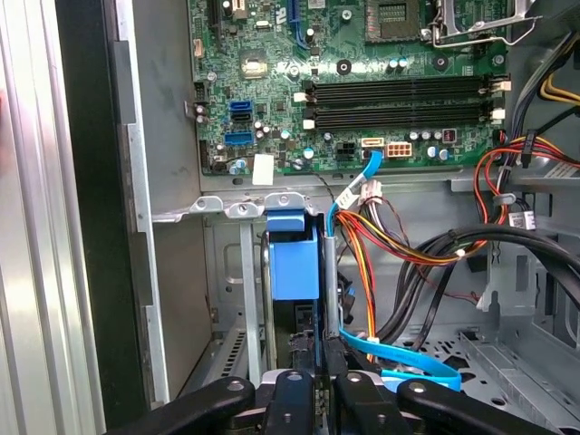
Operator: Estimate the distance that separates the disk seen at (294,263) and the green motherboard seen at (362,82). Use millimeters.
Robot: Close to 186mm.
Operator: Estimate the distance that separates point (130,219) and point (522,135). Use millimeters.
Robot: Close to 276mm.
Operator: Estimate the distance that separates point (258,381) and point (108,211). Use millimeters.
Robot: Close to 104mm.
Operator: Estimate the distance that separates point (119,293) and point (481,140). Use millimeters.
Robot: Close to 281mm.
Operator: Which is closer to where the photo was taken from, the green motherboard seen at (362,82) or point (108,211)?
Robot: Going with point (108,211).
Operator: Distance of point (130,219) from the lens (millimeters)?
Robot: Depth: 148mm.
